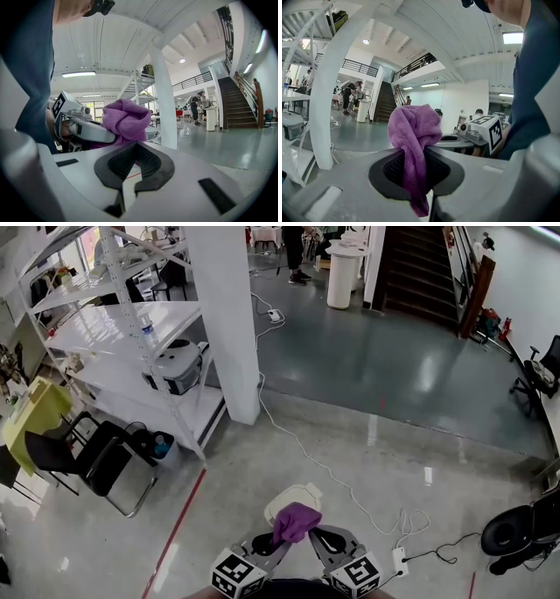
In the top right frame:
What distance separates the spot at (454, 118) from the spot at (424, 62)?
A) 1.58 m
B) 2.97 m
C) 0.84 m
B) 2.97 m
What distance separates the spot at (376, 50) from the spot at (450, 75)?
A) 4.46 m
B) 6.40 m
B) 6.40 m
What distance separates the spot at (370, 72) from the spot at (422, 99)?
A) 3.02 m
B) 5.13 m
B) 5.13 m
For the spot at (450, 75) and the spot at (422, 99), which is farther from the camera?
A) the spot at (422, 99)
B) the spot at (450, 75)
A) the spot at (422, 99)
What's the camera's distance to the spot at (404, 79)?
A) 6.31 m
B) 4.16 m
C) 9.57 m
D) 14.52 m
B) 4.16 m
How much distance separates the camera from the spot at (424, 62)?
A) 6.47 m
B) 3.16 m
B) 3.16 m
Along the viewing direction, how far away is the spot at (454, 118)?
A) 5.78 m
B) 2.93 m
B) 2.93 m
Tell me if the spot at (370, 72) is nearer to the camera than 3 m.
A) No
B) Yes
A) No
